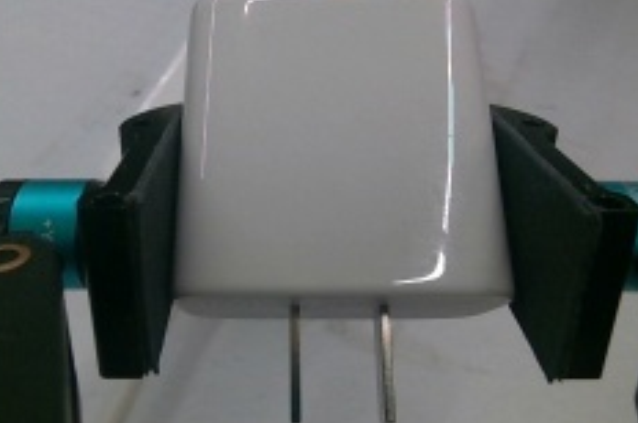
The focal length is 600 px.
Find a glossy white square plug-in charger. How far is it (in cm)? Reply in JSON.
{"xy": [339, 221], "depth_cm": 8.4}
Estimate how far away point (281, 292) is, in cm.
8.3
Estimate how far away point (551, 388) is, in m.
0.20
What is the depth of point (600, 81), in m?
0.28
